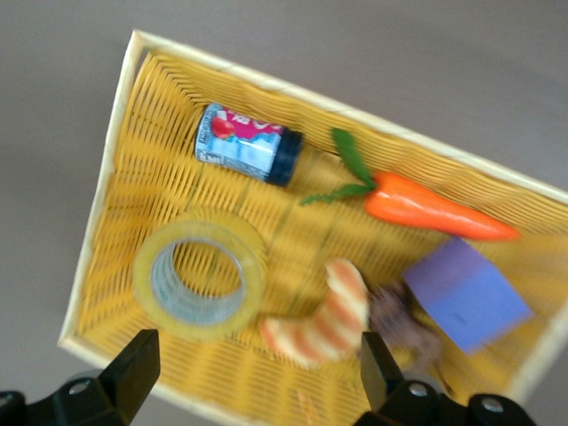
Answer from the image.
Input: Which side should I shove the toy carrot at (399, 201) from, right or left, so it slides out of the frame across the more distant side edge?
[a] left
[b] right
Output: [b] right
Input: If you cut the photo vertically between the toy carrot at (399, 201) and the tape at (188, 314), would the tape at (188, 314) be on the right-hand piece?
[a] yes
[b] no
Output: [b] no
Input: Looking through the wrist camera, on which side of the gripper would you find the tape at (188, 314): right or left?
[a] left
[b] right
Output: [a] left
